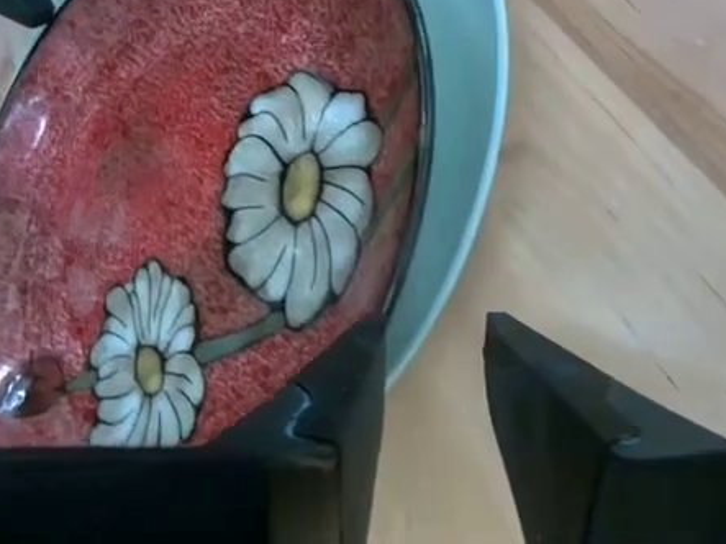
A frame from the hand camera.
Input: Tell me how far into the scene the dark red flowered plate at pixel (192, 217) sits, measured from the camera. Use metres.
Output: 0.175 m
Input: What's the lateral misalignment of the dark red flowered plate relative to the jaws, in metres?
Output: 0.080 m to the left
